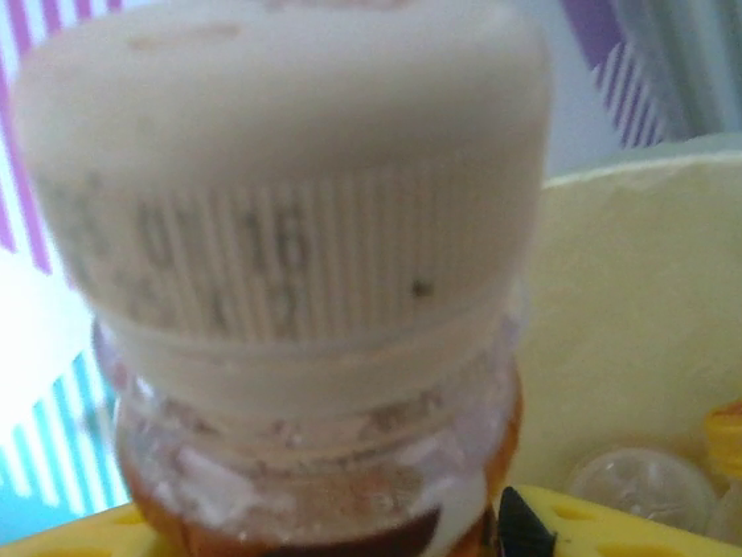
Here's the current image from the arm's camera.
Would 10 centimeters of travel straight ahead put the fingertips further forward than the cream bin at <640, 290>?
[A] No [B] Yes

B

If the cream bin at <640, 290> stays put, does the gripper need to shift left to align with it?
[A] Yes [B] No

B

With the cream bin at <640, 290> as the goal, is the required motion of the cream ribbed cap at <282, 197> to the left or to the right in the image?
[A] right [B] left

A

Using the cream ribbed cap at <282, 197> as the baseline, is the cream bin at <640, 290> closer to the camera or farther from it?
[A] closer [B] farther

B

